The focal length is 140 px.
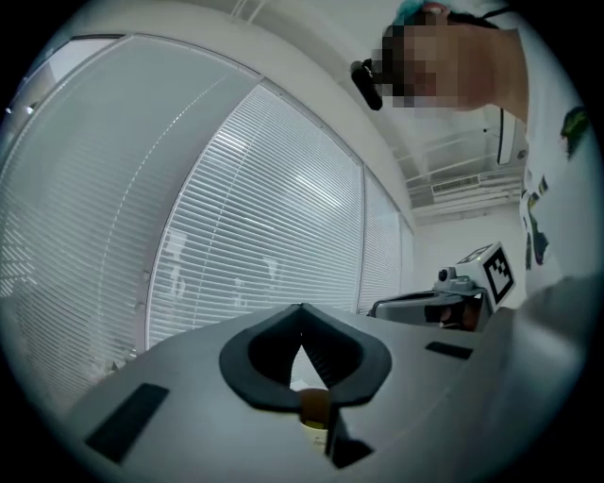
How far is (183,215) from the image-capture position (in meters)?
0.388

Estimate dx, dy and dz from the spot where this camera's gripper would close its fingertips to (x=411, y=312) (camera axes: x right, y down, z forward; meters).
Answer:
(0.111, 0.027, 0.013)

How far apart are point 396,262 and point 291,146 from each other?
1.646 meters

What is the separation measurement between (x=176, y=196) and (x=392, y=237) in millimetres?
1818

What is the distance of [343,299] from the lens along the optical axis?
0.825 m

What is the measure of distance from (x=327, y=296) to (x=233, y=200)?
657 millimetres

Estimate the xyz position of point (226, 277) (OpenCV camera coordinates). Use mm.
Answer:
(-269, 136, 459)

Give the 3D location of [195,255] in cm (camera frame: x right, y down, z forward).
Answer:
(-35.1, 5.2, 40.5)

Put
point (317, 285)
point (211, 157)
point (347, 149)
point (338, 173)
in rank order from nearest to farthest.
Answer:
point (211, 157), point (317, 285), point (338, 173), point (347, 149)

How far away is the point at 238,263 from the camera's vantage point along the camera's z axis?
19.39 inches

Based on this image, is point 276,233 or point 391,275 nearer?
point 276,233

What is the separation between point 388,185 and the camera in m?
1.576

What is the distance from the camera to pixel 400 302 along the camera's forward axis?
0.134m

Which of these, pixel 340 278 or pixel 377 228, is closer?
pixel 340 278

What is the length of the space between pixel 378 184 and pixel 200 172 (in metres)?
1.608

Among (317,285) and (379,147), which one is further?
(379,147)

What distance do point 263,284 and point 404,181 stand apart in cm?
317.6

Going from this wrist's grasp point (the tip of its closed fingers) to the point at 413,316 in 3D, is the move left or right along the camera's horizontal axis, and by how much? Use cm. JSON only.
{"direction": "right", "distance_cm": 11.3}

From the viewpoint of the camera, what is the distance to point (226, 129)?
19.19 inches

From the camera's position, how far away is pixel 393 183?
5.772 feet

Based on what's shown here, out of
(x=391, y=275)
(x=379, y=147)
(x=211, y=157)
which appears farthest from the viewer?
(x=379, y=147)

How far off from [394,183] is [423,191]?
1.455 m

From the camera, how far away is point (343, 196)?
0.944 meters

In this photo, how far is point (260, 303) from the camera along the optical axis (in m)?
0.521

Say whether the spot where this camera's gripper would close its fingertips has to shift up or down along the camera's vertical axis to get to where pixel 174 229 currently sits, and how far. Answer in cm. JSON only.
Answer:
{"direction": "up", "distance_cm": 8.5}

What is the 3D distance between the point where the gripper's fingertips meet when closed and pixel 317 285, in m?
0.633

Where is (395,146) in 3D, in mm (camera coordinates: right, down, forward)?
(1613, -1603, 1935)
